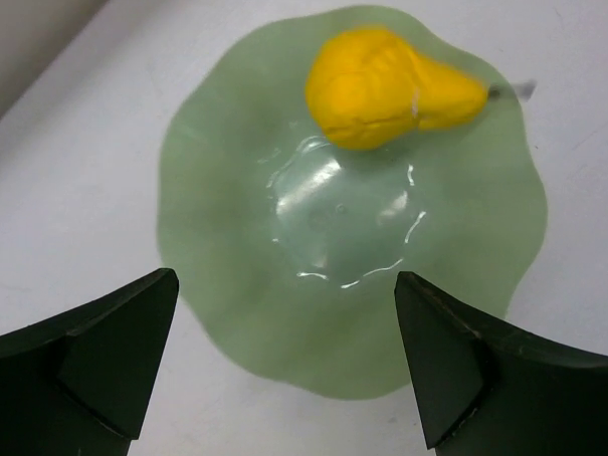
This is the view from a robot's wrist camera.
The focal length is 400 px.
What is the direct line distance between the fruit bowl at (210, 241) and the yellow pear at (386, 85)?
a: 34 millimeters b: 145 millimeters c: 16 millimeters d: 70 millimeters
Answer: b
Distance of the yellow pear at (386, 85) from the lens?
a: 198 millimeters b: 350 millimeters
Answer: a
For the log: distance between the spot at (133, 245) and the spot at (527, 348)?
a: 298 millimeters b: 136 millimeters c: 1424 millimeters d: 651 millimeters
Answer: a
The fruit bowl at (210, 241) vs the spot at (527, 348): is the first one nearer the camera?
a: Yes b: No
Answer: b
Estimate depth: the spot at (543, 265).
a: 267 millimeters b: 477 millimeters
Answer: a
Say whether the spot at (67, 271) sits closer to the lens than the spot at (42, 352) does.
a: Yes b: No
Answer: b
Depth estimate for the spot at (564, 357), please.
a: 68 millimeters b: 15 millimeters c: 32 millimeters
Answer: a
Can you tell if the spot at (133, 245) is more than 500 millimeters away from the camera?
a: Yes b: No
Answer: b
